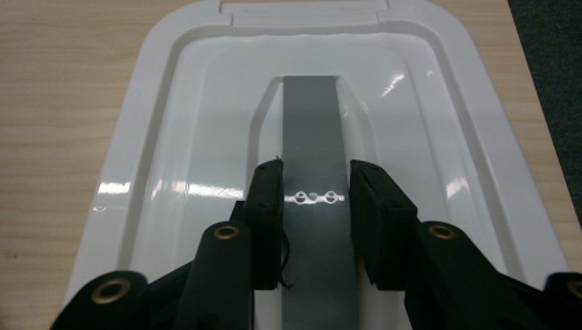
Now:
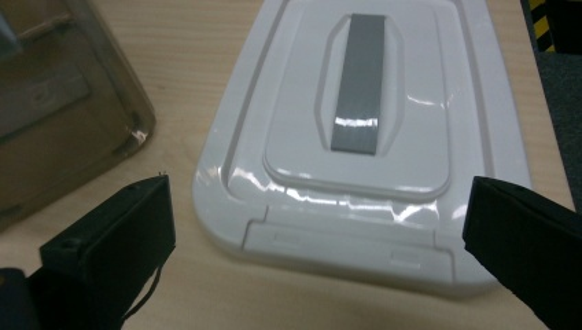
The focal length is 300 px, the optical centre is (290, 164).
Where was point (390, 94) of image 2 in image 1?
hidden
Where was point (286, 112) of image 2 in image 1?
hidden
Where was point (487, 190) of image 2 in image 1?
on the gripper
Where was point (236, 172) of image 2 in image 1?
out of view
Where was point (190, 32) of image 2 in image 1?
[49, 130]
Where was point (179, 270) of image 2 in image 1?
out of view
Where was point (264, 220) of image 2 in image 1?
out of view
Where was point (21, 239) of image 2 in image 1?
out of view
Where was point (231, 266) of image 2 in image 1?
out of view
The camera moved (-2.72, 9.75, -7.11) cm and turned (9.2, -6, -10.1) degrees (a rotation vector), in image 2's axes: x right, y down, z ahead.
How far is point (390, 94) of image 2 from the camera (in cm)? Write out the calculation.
In image 1: hidden, so can't triangulate
Depth by eye ≈ 19.3 cm
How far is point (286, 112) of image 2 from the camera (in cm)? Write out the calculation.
In image 1: hidden, so can't triangulate
Depth by eye ≈ 18.8 cm
